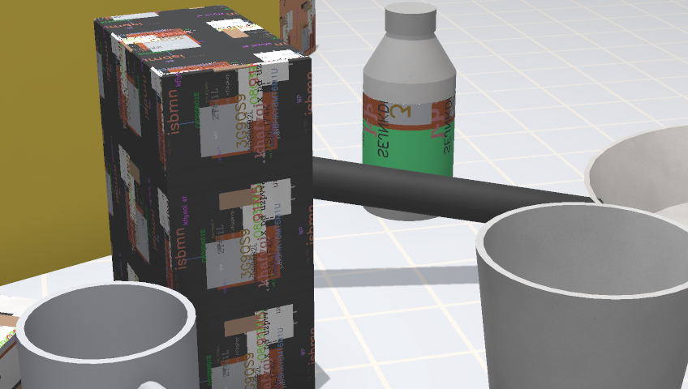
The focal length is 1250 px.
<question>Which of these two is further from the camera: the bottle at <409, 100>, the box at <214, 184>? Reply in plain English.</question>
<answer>Out of the bottle at <409, 100> and the box at <214, 184>, the one further from the camera is the bottle.</answer>
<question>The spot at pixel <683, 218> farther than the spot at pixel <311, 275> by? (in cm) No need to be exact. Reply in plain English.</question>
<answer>From the camera, the spot at pixel <683, 218> is more distant than the spot at pixel <311, 275> by 20 cm.</answer>
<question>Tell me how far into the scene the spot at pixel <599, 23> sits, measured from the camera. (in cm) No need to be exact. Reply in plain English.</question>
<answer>Seen from the camera, the spot at pixel <599, 23> lies at a depth of 120 cm.</answer>
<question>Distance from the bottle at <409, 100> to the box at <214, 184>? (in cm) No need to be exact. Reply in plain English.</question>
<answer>The Euclidean distance from the box at <214, 184> to the bottle at <409, 100> measures 24 cm.</answer>
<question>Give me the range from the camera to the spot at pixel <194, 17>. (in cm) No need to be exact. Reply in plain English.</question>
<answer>Relative to the camera, the spot at pixel <194, 17> sits at a depth of 57 cm.</answer>
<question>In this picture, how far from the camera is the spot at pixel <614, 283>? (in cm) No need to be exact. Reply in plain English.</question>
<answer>The depth at the spot at pixel <614, 283> is 50 cm.</answer>
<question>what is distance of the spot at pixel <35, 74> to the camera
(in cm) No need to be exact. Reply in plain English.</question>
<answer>The spot at pixel <35, 74> has a depth from the camera of 64 cm.</answer>
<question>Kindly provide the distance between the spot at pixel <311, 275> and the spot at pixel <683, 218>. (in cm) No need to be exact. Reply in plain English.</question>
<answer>A straight line from the spot at pixel <311, 275> to the spot at pixel <683, 218> would be 30 cm long.</answer>
